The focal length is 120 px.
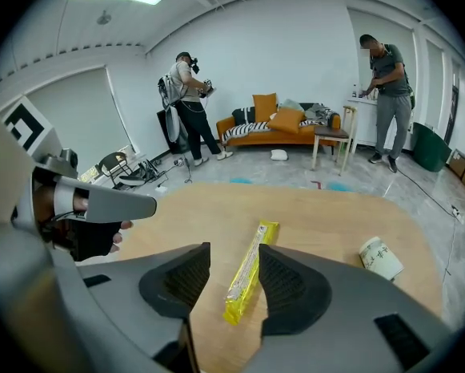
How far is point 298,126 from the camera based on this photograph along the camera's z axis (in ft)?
4.157

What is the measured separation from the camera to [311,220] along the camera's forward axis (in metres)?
0.269

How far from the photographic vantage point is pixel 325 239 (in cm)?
22.1

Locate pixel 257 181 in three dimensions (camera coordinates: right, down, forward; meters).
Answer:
(0.260, -0.049, 1.208)

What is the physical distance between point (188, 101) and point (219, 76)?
1115 mm

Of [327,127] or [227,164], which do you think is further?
[227,164]

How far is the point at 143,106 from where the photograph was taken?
6.785 feet

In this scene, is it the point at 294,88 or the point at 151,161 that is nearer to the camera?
the point at 294,88

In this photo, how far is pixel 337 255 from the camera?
0.605ft

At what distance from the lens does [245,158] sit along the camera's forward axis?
66.90 inches

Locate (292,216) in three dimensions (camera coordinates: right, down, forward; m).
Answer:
(0.159, 0.079, 0.295)

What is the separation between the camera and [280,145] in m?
1.874

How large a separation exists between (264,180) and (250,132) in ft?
2.607

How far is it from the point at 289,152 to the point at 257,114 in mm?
781

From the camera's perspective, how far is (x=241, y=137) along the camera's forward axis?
5.444 ft

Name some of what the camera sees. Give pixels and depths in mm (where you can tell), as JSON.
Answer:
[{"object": "dark green bin", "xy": [429, 146]}, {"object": "orange sofa", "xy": [276, 138], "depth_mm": 1485}, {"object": "standing person", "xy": [388, 99]}]

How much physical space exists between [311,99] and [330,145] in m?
0.857

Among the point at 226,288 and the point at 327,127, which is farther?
the point at 327,127
